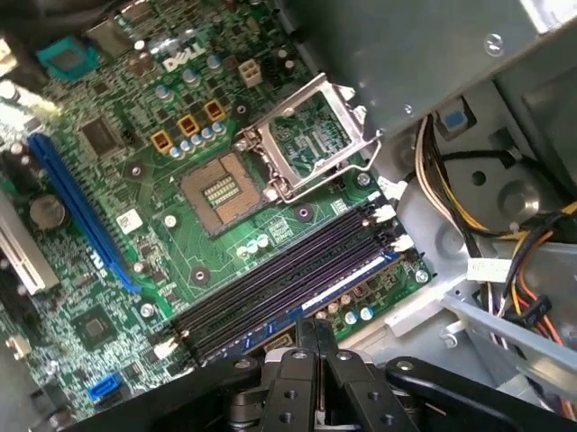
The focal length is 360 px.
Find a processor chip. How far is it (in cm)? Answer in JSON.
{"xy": [219, 189], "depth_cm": 22.0}
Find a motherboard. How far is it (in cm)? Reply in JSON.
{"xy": [195, 220], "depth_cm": 22.1}
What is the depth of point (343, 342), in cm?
23.5
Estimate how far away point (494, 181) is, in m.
0.240
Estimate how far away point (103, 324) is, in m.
0.218
